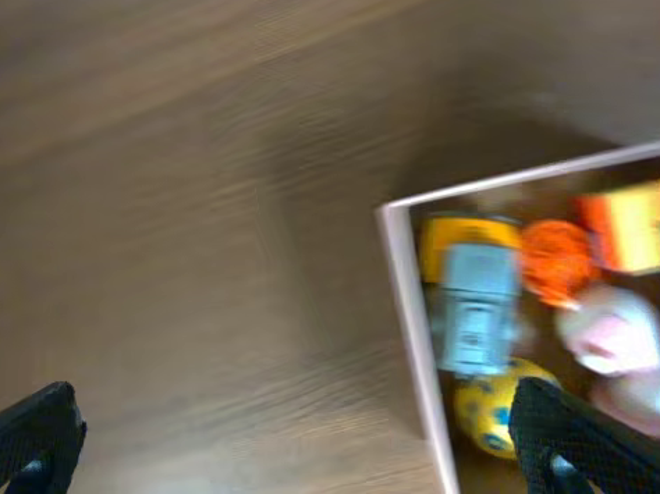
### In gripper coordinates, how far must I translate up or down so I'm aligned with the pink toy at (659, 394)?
13.1cm down

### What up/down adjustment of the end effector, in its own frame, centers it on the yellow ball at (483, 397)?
14.9cm down

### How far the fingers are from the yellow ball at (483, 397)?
24.5cm

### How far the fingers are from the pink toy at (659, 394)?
29.0cm

